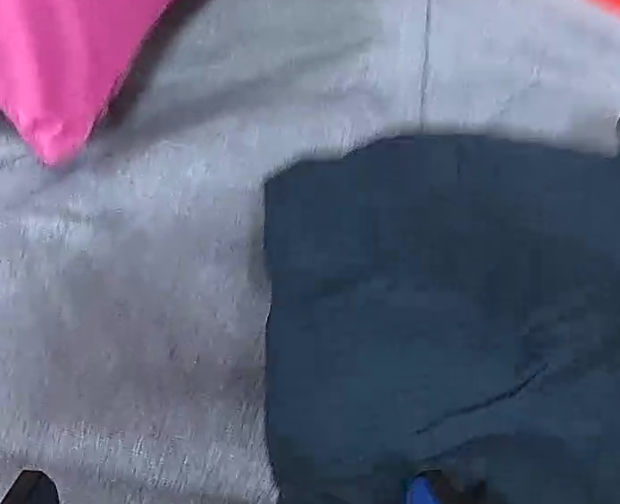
[INFO] camera depth of the spot at pixel <588, 123>: 0.308m
[INFO] the spot at pixel <230, 4> observed depth: 0.334m
[INFO] camera depth of the spot at pixel <126, 447>: 0.162m
[INFO] Euclidean the spot at pixel <230, 4>–the spot at pixel <126, 447>: 0.285m
[INFO] farther of the spot at pixel <17, 54> and the spot at pixel <492, 124>: the spot at pixel <492, 124>
[INFO] the spot at pixel <379, 240>–the spot at pixel <17, 54> distance: 0.177m
[INFO] the spot at pixel <379, 240> depth: 0.193m
[INFO] the spot at pixel <2, 458> z-depth: 0.155m
